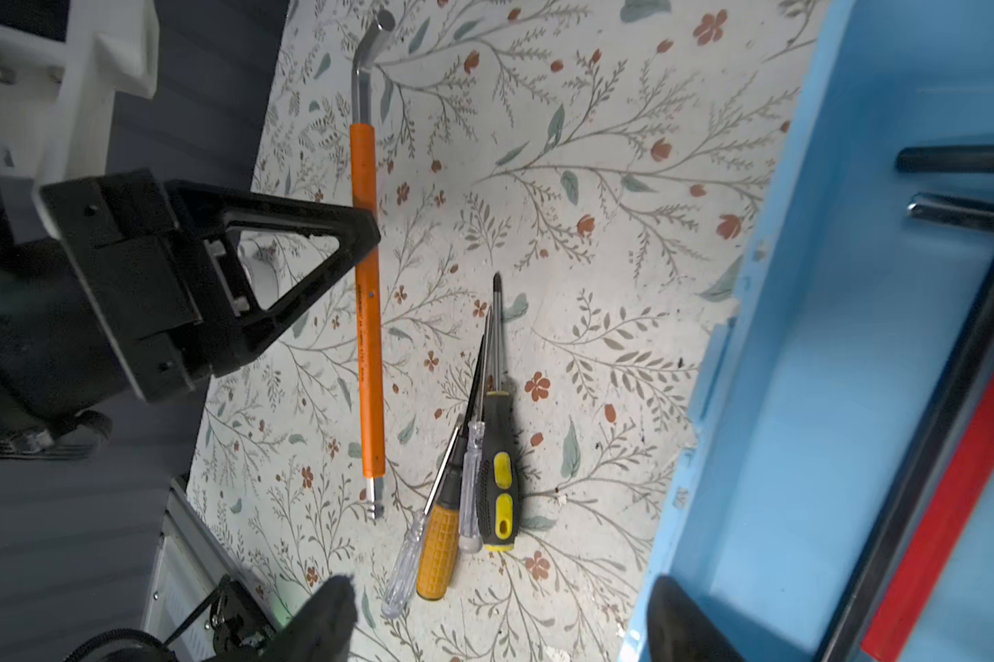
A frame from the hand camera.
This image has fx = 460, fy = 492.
If the screwdrivers at (472,482) and the black hex key at (931,403) exchange spots in this image, where does the screwdrivers at (472,482) sit relative to the black hex key at (931,403), left or right? -> Right
Does the black hex key at (931,403) fail to be farther from the lens than the screwdrivers at (472,482)? -> Yes
Judged from the camera's view, is the sentence 'the black hex key at (931,403) is not on the gripper's right' false or true? -> False
